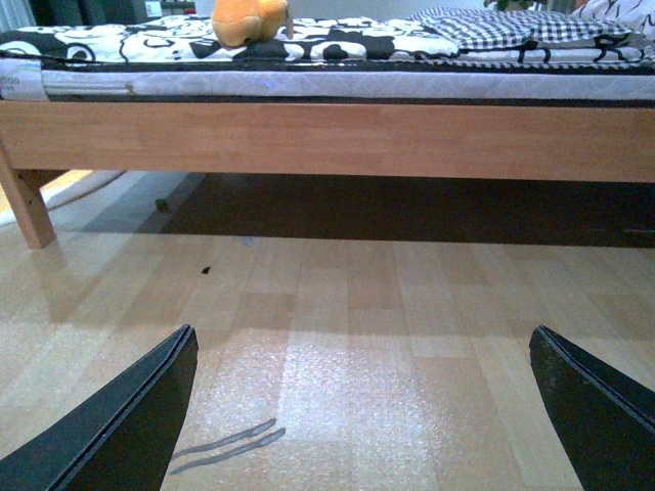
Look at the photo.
the point at 600,84 distance from viewpoint: 89.7 centimeters
the point at 482,337 depth value: 87.7 centimeters
3D dist the point at 600,84 to the point at 595,406: 106.5 centimeters
point-to-point distance the point at 120,396–the point at 482,337: 89.9 centimeters
depth at the point at 595,406: 8.0 centimeters
depth reading for the point at 483,378: 77.6 centimeters
the point at 120,396 z-depth: 7.5 centimeters
